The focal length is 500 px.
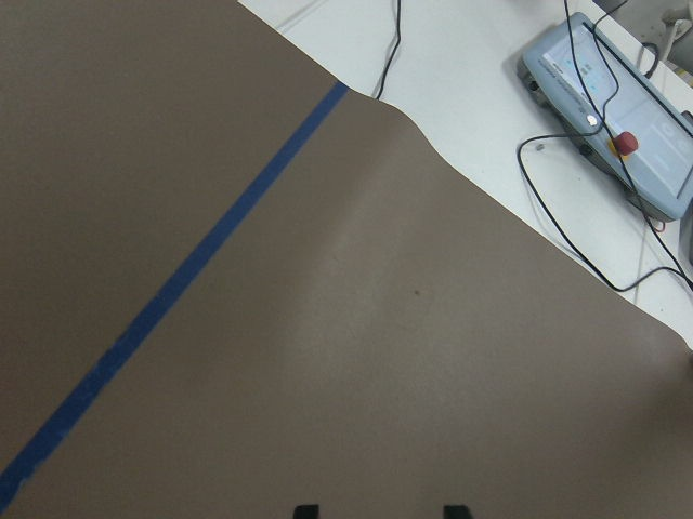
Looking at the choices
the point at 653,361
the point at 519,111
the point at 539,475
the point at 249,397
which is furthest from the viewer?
the point at 519,111

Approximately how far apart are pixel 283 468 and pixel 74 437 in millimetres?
96

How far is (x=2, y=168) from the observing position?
0.24 m

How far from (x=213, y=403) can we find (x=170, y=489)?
41mm

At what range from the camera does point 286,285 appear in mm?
286

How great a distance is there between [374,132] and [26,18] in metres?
0.22

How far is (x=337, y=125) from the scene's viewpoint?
34.7 cm

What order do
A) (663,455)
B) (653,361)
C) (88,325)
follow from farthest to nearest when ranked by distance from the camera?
(653,361)
(663,455)
(88,325)

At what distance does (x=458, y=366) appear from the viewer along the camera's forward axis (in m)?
0.32

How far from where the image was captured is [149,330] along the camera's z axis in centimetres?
24.5

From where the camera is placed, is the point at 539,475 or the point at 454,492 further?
the point at 539,475

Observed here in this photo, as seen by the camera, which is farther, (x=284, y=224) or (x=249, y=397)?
(x=284, y=224)

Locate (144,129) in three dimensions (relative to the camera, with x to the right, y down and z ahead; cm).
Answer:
(-11.3, -7.5, 28.1)

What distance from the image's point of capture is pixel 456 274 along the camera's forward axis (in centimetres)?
34.8

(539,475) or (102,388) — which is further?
(539,475)

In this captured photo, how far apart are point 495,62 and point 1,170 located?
1.947 feet

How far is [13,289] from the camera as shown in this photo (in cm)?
22.5

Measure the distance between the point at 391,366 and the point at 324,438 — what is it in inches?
2.36

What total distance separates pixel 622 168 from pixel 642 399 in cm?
34.7

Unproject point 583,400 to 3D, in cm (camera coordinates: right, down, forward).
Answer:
(16.8, 9.9, 35.8)

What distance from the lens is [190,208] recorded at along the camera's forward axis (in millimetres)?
277

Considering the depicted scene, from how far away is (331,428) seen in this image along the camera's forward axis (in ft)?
0.88

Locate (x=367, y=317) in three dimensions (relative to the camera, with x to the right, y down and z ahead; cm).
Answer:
(1.2, 3.3, 30.4)
